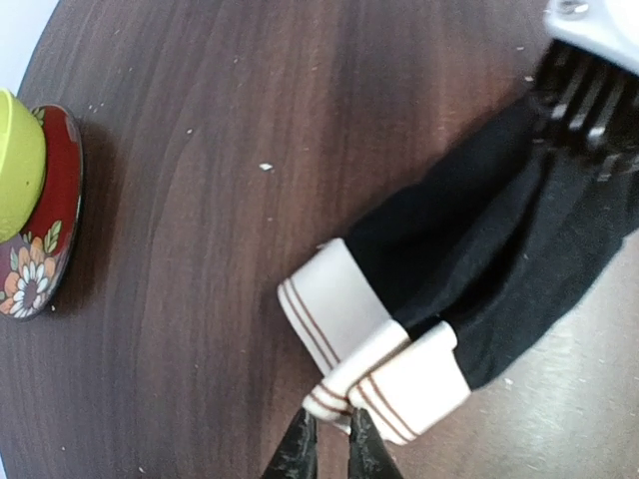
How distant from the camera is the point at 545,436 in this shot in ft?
0.432

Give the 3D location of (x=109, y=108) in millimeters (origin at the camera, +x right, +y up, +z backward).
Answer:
(-150, 97, -183)

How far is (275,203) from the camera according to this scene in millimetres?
160

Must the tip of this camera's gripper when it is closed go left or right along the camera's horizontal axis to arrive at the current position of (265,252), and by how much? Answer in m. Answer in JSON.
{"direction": "left", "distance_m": 0.031}

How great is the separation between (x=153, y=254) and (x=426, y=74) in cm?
17.6

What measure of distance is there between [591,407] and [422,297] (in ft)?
0.408

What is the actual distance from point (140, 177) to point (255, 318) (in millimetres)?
108

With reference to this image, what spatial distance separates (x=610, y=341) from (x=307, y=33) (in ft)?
0.790

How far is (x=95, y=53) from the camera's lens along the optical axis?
0.633ft

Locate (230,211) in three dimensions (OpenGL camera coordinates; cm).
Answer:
(-4.9, 1.9, -16.3)

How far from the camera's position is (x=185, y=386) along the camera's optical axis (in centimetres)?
15.9

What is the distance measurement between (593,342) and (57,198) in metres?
0.330

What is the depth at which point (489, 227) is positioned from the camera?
0.425ft

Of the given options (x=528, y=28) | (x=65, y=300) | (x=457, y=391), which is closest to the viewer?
(x=457, y=391)

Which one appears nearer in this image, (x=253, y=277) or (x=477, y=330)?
(x=477, y=330)

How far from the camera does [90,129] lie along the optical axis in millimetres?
184

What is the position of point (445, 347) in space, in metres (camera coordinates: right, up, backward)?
(0.044, -0.037, -0.117)

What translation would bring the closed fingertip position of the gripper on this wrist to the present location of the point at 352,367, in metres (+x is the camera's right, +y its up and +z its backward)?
(0.007, 0.013, -0.017)

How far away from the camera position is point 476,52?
15.3 centimetres

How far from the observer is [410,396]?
114mm

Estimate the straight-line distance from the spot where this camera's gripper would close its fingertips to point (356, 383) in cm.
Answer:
1.9

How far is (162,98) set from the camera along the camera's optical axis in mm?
176

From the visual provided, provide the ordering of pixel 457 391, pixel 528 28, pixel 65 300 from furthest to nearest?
1. pixel 65 300
2. pixel 528 28
3. pixel 457 391

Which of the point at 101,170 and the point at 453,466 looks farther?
the point at 101,170

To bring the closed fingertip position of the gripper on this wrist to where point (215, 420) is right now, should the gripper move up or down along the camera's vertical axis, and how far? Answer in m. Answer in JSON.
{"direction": "down", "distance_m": 0.037}

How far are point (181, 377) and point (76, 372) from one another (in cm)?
9.1
